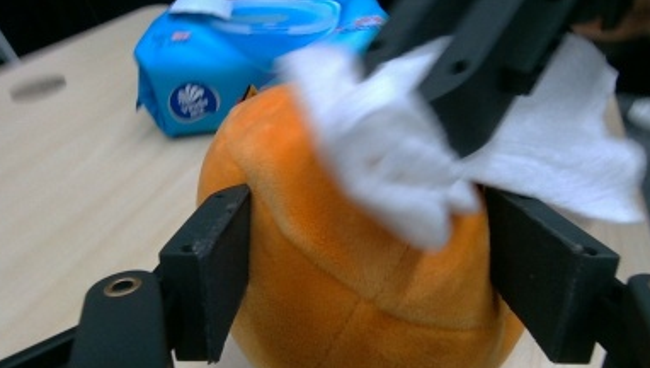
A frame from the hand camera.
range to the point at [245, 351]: 9.5 cm
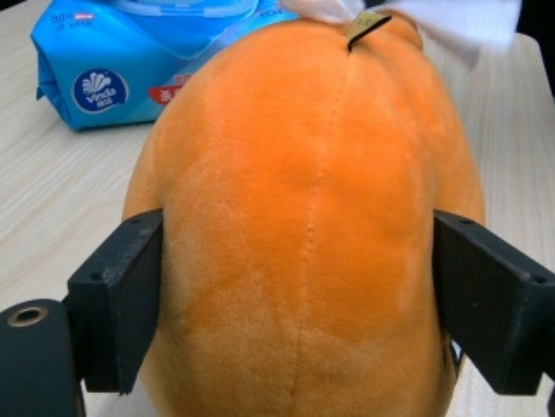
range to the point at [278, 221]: 6.8 cm
